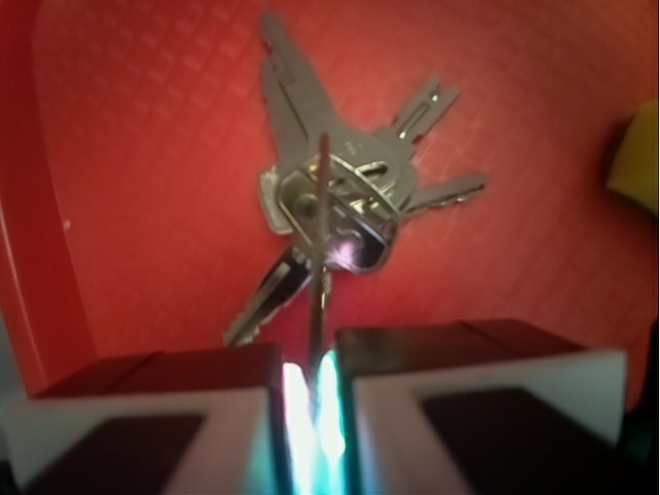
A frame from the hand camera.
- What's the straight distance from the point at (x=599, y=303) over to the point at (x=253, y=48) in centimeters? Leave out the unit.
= 11.9
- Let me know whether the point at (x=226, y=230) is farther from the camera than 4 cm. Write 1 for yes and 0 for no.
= 1
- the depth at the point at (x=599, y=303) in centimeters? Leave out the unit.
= 8.7
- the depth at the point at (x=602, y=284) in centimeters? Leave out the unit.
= 8.7
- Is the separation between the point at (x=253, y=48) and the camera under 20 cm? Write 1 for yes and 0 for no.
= 1
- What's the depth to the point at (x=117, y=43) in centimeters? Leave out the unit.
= 9.7
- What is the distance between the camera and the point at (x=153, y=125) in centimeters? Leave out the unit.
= 9.8
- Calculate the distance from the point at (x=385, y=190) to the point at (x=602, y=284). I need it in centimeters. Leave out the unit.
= 6.5
